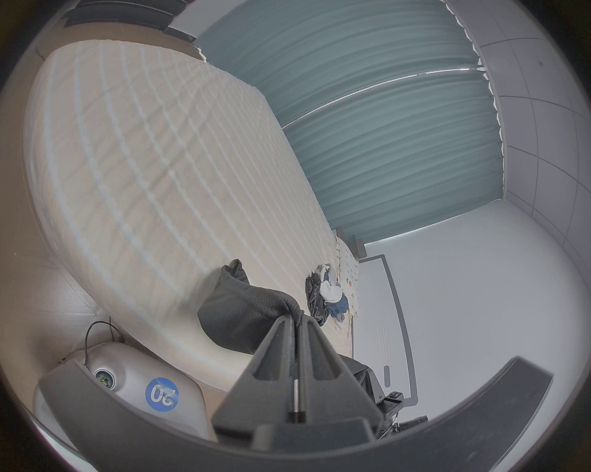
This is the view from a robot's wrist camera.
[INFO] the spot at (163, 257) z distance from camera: 24 cm
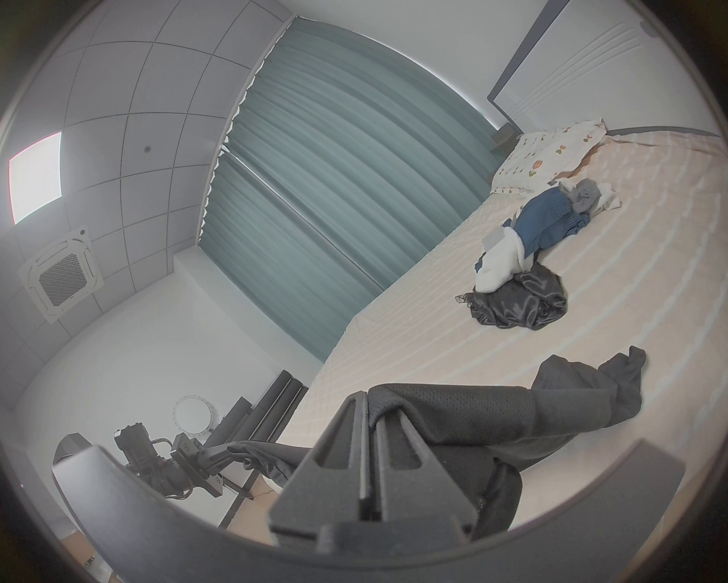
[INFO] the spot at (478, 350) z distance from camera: 39 cm
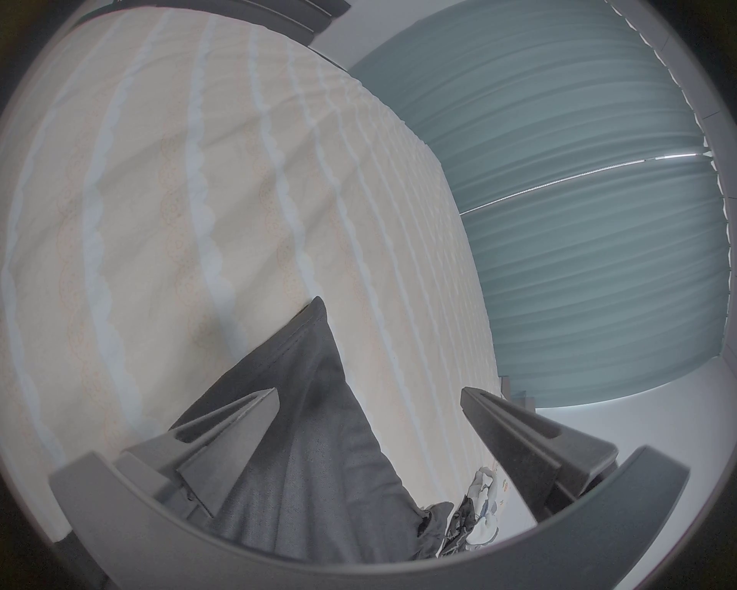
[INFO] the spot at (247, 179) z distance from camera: 13 cm
